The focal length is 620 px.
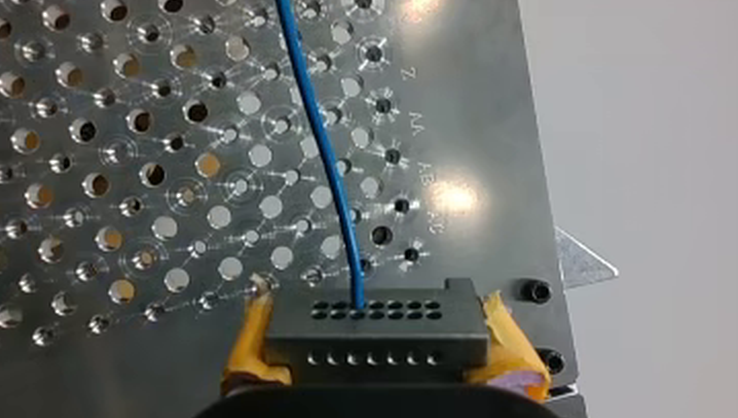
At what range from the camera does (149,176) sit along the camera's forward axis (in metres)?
0.230

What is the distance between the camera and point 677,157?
0.289 meters

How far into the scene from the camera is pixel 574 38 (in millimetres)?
275

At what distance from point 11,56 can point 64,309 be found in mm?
92

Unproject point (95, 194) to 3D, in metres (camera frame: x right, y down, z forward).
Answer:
(-0.100, -0.005, 0.228)

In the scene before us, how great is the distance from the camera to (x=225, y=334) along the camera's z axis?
9.26 inches

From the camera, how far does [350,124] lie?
24.1 centimetres

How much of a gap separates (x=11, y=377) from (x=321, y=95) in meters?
0.154

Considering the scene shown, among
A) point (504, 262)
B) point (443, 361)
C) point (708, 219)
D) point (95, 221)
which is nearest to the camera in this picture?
point (443, 361)

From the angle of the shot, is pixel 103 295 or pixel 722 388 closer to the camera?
pixel 103 295

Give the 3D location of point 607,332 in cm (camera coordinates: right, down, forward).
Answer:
(11.2, 5.8, 29.0)

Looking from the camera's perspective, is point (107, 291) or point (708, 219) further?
point (708, 219)

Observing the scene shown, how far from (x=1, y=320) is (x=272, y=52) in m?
0.138

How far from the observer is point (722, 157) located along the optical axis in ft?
0.963

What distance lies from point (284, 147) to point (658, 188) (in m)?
0.175

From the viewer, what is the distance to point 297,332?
0.379 ft

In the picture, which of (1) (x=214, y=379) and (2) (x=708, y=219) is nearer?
(1) (x=214, y=379)

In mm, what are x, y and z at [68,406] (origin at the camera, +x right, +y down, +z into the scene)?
(-111, 73, 227)

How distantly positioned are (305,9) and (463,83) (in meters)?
0.068

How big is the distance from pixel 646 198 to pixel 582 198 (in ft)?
0.105

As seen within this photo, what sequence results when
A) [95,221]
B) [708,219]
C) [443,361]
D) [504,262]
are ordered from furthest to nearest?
[708,219] → [504,262] → [95,221] → [443,361]

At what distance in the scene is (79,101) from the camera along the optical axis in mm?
224

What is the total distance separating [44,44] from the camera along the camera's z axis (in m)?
0.222
